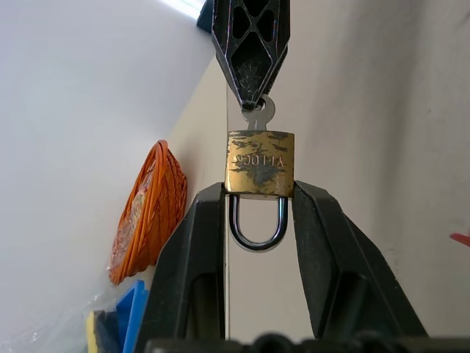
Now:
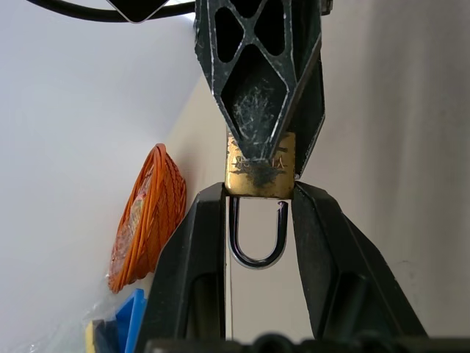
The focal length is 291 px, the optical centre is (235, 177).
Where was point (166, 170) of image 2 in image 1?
[167, 166]
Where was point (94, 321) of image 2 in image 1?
[95, 312]
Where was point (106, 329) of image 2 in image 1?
[107, 320]
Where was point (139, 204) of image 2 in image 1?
[141, 198]
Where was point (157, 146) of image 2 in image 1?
[159, 142]
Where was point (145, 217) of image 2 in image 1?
[146, 211]
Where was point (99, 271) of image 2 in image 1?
[100, 264]
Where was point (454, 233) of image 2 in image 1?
[435, 223]
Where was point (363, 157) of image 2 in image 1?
[356, 153]
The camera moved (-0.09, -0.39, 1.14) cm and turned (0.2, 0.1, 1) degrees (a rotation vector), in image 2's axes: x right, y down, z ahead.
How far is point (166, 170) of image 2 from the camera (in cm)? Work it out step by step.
In image 1: (167, 166)
Lens distortion: small
Without the rotation = (167, 166) rotated by (-0.2, -0.1, -1) degrees = (166, 168)
Parallax in y = 168 - 170 = -2 px, too small to triangulate
Depth by eye ~ 47.7 cm
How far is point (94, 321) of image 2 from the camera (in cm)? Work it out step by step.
In image 1: (95, 312)
Lens distortion: small
Without the rotation = (95, 312) rotated by (-0.2, -0.1, -1) degrees = (97, 316)
Parallax in y = 316 - 321 = -5 px, too small to triangulate
Depth by eye ~ 46.3 cm
